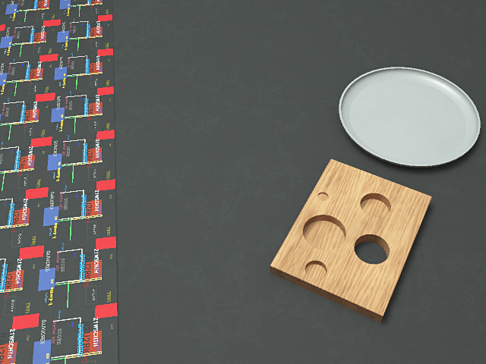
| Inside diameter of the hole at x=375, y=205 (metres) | 0.033 |
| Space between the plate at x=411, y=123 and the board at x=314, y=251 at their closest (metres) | 0.029 |
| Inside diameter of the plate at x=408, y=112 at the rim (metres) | 0.167 |
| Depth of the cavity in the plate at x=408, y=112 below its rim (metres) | 0.010 |
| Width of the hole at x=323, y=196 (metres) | 0.012 |
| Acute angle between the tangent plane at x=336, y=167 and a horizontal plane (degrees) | 0 |
